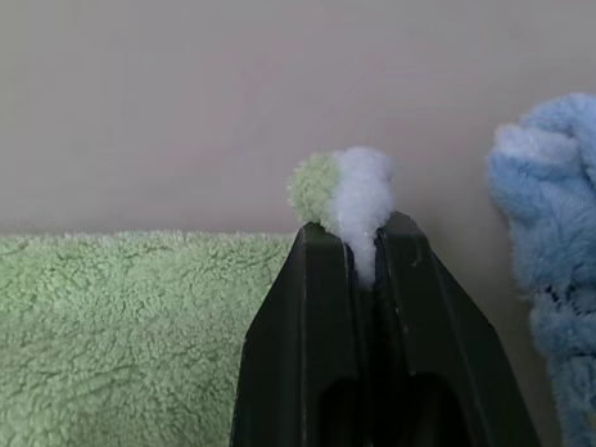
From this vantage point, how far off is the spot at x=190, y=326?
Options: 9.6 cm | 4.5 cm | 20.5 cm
9.6 cm
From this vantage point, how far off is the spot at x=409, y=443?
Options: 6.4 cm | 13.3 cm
6.4 cm
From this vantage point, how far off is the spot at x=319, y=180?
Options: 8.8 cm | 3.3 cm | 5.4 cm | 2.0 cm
8.8 cm
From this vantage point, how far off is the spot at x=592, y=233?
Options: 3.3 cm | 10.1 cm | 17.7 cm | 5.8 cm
10.1 cm
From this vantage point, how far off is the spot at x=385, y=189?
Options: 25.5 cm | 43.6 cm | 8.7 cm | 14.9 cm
8.7 cm
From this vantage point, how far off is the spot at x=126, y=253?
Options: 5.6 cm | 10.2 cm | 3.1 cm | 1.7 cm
10.2 cm
